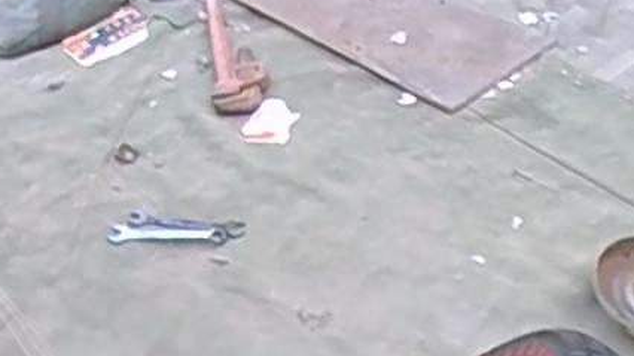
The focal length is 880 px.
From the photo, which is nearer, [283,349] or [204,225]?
[283,349]

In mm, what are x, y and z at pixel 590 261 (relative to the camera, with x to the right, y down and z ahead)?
(325, 99, 1058)

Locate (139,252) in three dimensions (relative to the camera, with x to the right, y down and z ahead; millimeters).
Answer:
(-225, 94, 1103)

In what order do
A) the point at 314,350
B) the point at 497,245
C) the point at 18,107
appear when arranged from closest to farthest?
the point at 314,350, the point at 497,245, the point at 18,107

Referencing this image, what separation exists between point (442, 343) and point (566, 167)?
0.338 m

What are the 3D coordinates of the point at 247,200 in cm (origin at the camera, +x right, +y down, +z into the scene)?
(-9.1, 2.9, 115.0)

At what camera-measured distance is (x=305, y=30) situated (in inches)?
55.94

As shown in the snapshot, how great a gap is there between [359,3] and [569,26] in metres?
0.336

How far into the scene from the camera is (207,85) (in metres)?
1.309

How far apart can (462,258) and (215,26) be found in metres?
0.595

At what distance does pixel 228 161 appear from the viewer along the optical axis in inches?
47.04

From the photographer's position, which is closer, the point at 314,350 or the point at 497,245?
the point at 314,350

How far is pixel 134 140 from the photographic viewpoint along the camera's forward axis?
1.231m

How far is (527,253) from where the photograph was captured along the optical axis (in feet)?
3.506

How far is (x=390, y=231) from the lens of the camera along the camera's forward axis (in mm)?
1086

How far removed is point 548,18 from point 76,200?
2.573 feet

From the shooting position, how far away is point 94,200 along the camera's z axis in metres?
1.173

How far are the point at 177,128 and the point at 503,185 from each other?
454 mm

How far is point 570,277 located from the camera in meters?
1.039

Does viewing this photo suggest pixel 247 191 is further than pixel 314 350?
Yes

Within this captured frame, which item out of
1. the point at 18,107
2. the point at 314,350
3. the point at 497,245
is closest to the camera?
the point at 314,350

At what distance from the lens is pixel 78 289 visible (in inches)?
41.92

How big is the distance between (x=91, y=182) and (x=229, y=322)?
325 mm
